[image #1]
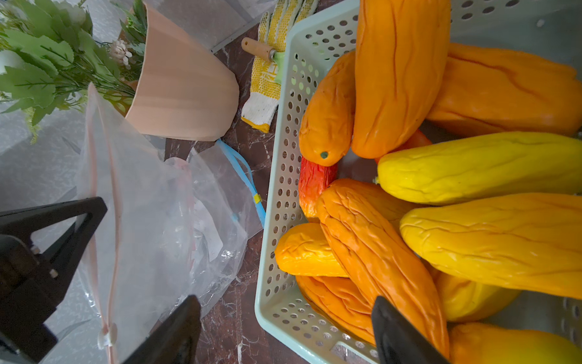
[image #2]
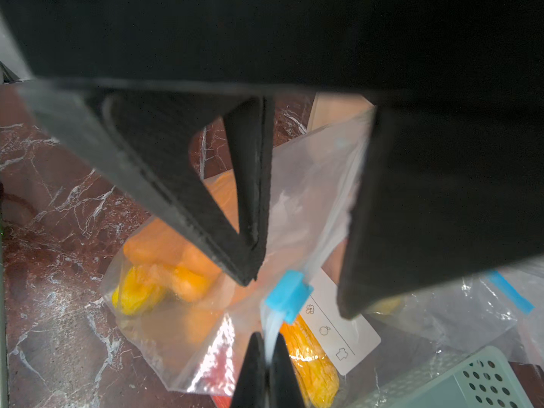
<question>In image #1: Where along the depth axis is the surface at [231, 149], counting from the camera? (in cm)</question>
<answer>44.4 cm</answer>
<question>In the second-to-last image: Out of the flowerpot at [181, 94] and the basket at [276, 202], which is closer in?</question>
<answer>The basket</answer>
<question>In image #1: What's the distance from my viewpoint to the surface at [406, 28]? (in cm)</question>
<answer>15.6 cm</answer>
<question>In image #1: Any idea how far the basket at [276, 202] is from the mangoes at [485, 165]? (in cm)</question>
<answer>19.5 cm</answer>
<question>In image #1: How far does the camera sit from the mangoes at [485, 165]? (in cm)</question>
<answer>15.2 cm</answer>
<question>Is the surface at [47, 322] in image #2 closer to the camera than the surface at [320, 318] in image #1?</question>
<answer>No</answer>
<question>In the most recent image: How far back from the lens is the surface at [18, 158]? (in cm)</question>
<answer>38.2 cm</answer>
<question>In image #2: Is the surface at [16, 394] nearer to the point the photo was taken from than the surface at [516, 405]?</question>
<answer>Yes</answer>
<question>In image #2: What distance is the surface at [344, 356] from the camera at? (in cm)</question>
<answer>28.1 cm</answer>
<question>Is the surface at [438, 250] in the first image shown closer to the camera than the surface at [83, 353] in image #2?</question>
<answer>Yes</answer>
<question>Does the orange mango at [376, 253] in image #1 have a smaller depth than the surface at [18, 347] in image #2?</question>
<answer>Yes</answer>
